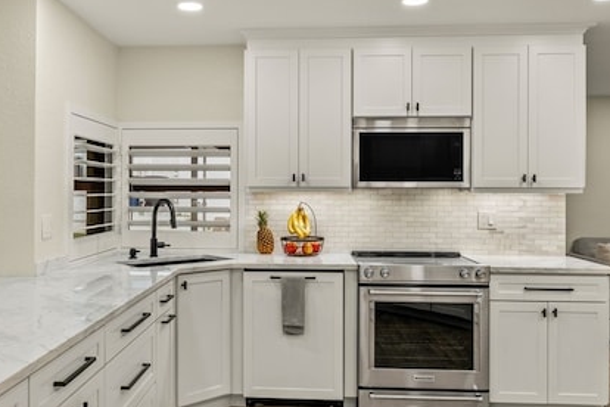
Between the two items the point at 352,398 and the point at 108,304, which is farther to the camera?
the point at 352,398

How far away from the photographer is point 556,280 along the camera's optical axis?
11.6 feet

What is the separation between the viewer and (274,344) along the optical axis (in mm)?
3568

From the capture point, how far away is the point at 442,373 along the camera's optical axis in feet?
11.6

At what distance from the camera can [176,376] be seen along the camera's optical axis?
10.8 feet

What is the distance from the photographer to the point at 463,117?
3828 millimetres

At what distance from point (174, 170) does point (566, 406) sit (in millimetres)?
3047

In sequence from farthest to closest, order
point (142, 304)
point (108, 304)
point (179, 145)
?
point (179, 145) → point (142, 304) → point (108, 304)

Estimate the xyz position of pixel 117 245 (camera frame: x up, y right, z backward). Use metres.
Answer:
(-0.31, -1.41, -4.10)

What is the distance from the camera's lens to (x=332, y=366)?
11.7ft

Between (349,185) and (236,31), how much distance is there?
1303 mm

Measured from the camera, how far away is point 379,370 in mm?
3527

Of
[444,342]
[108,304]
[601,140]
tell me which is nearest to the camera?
[108,304]

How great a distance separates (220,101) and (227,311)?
1583 millimetres

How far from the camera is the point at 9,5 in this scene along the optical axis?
2.87m

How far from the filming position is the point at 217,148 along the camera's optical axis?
13.7 ft

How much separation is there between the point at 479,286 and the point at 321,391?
1.18 metres

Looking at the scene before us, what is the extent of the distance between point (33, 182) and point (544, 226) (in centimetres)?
341

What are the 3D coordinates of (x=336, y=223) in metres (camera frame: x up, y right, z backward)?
(-0.15, 0.23, -4.19)

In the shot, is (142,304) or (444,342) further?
(444,342)

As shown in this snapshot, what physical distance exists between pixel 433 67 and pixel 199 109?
1.70m

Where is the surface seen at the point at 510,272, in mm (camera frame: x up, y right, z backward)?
(-419, 1250, -3528)

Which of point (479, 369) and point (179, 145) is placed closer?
point (479, 369)
